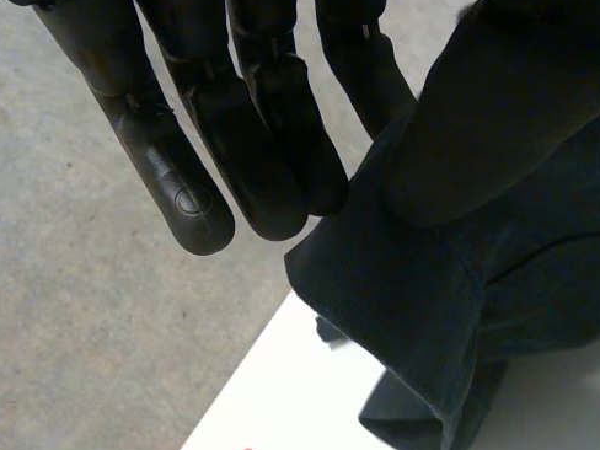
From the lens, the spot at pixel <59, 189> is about 23.4 in away.
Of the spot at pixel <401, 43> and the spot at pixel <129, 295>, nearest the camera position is the spot at pixel <129, 295>.
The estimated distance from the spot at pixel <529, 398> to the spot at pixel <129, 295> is 19.9 in.
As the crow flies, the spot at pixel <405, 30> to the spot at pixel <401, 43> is 0.8 in.
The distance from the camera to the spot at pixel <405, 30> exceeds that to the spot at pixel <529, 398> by 19.3 in.
